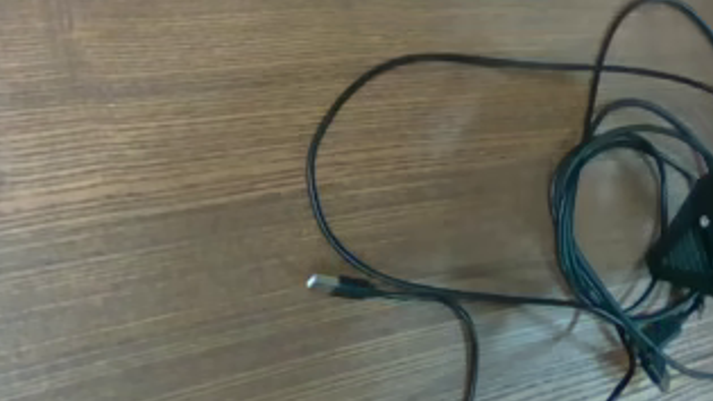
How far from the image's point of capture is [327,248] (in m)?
0.36

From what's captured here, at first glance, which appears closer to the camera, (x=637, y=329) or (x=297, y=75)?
(x=297, y=75)

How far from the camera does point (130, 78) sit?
0.34 meters

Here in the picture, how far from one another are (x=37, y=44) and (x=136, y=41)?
0.04 meters

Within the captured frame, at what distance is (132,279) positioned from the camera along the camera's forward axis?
32.8 centimetres

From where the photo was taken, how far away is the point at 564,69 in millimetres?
433

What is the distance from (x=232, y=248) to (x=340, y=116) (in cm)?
8.6

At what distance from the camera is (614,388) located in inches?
16.46

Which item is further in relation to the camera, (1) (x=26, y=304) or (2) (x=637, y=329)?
(2) (x=637, y=329)

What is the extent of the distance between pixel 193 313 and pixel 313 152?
96 mm

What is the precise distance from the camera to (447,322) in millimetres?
383

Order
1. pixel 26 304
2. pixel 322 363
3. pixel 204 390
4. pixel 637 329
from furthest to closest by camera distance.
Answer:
1. pixel 637 329
2. pixel 322 363
3. pixel 204 390
4. pixel 26 304

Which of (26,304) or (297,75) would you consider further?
(297,75)

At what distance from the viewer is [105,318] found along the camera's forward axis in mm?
322

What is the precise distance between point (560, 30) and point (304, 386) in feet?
0.83

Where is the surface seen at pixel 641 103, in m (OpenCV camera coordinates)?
(0.178, -0.060, 0.451)

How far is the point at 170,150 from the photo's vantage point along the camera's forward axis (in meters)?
0.34

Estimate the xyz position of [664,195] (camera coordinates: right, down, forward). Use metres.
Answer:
(0.193, -0.003, 0.449)

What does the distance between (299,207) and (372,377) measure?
0.09 m

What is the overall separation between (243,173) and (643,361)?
26.1 cm

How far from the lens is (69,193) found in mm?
324

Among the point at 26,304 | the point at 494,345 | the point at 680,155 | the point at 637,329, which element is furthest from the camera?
the point at 680,155

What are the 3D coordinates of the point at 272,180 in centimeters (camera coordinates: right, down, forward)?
(-3.9, -0.9, 35.8)
